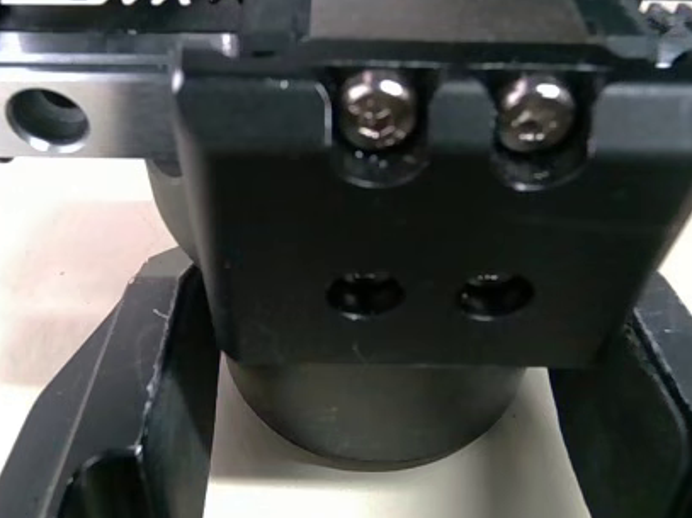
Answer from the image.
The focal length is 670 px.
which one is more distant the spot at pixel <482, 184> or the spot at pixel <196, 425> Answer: the spot at pixel <196, 425>
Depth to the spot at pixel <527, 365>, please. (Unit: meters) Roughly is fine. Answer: 0.06 meters
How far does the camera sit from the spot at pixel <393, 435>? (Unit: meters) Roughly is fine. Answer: 0.08 meters
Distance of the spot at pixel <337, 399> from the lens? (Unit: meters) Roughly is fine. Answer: 0.08 meters
